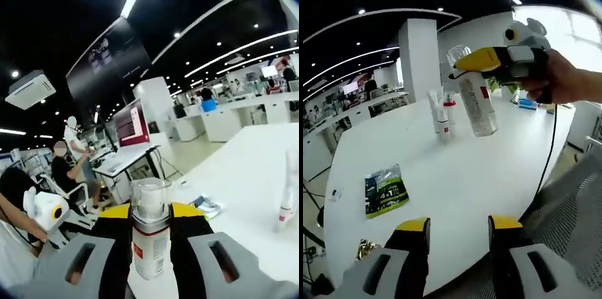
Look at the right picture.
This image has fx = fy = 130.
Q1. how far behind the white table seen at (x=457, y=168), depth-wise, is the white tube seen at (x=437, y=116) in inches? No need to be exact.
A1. 3 inches.

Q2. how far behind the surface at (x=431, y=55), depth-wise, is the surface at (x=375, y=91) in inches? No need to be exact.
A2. 33 inches.

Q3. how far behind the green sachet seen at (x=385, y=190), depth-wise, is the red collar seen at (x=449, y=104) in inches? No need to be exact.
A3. 6 inches.

